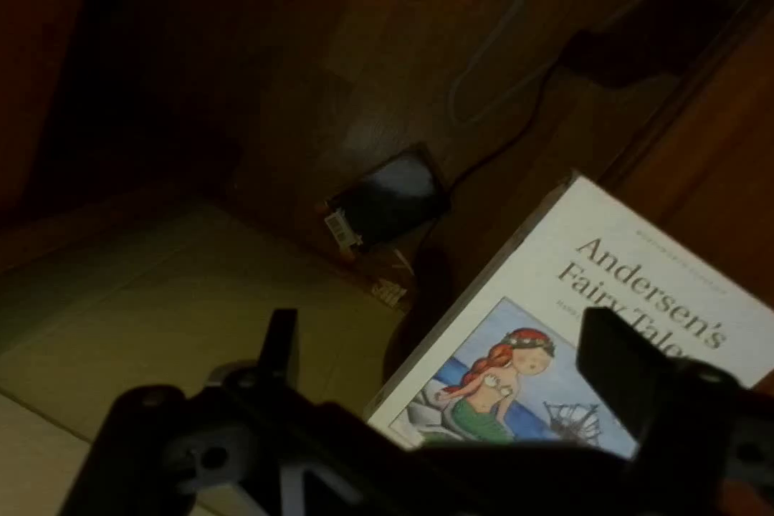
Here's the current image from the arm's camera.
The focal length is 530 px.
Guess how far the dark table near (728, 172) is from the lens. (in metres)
~0.263 m.

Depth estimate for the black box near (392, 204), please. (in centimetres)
~82.1 cm.

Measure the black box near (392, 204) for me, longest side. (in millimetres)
~191 mm.

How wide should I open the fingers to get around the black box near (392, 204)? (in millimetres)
~111 mm.

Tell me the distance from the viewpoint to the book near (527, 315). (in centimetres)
~28.4 cm.

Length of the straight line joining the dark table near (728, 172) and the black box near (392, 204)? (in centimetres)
~57.2 cm.

